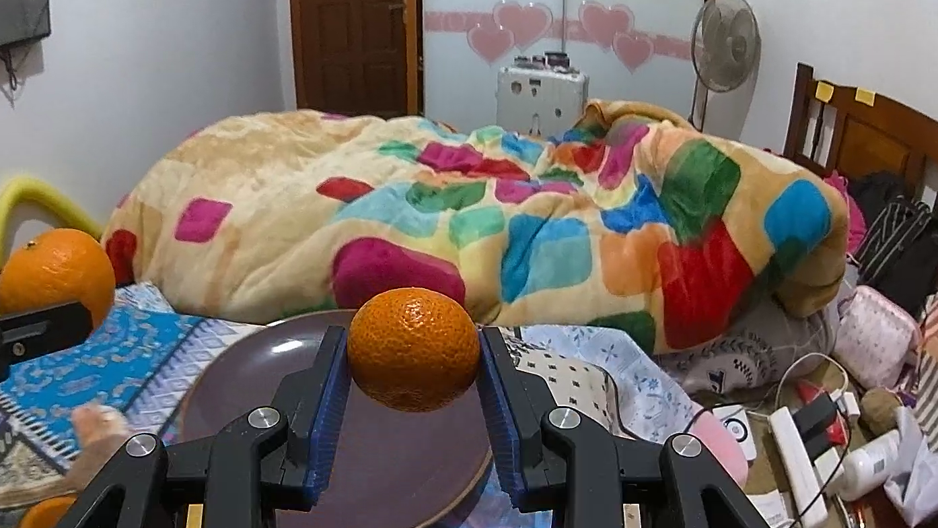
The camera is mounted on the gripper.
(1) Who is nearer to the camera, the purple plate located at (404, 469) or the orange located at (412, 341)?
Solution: The orange.
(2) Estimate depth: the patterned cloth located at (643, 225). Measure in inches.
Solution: 20.1 in.
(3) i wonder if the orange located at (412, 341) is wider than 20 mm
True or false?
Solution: True.
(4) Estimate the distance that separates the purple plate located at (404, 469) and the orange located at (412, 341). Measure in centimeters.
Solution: 14.7 cm.
